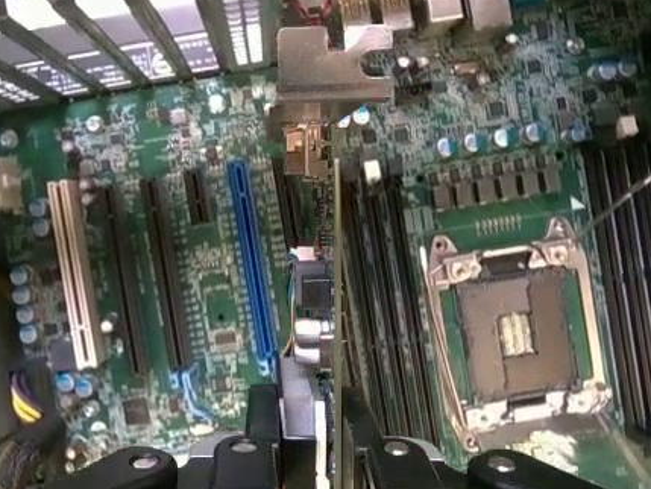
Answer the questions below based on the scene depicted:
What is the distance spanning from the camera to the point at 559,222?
0.952 ft

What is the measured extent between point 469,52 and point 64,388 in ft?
0.800

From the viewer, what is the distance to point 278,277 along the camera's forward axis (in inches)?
10.98

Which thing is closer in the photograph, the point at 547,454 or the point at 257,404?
the point at 257,404

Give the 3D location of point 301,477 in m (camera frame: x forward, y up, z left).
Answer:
(0.122, -0.047, 0.005)

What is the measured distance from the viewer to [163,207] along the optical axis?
10.58 inches

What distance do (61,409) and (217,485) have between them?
211 millimetres

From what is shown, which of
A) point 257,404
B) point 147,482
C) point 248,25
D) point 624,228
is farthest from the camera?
point 624,228

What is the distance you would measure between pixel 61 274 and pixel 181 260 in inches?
2.14

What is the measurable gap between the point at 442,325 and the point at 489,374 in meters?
0.031

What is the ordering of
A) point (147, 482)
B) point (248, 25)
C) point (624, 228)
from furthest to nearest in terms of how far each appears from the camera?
point (624, 228) > point (248, 25) > point (147, 482)

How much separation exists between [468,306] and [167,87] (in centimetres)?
17.3

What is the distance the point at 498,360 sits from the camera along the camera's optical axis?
289 mm

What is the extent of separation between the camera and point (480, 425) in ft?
0.936

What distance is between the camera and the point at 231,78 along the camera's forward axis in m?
0.275

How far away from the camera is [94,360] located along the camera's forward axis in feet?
0.857

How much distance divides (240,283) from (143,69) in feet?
0.347

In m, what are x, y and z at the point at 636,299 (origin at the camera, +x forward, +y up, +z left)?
(0.291, -0.025, -0.142)

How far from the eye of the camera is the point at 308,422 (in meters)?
0.128

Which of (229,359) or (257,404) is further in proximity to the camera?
(229,359)

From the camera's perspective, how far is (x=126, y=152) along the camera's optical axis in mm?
272

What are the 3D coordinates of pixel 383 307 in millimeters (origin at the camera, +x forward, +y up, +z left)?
(282, -29, -26)

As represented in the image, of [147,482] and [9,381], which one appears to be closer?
[147,482]
